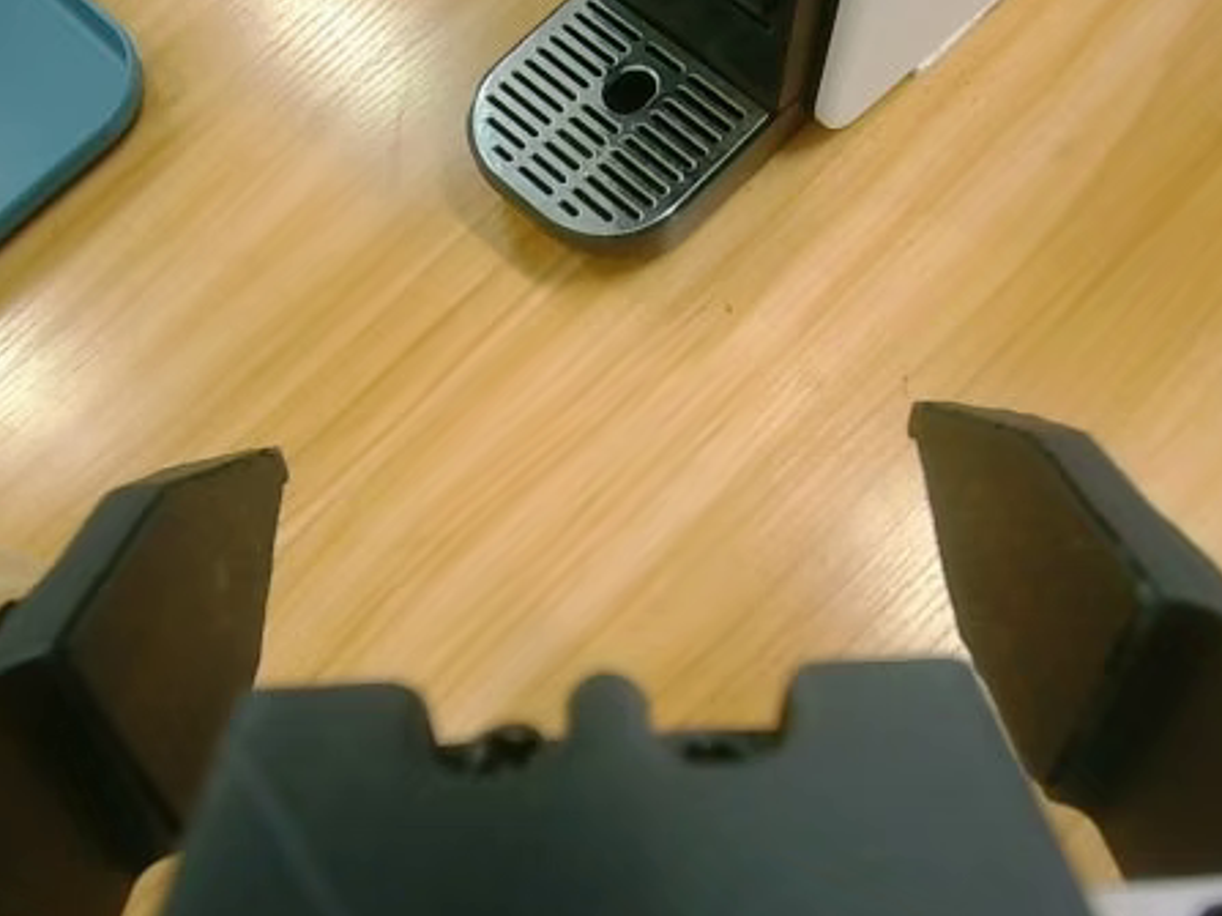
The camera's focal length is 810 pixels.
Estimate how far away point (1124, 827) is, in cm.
8.1
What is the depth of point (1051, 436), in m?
0.093
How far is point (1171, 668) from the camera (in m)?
0.074
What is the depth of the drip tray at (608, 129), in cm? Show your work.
Real span ≈ 7.5 cm
Edge pixels: (538, 219), (671, 42)
Span in the image = sqrt((671 - 538)^2 + (219 - 42)^2) = 221 px
Depth = focal length * real span / span in the image = 810 * 7.5 / 221 = 27.5 cm
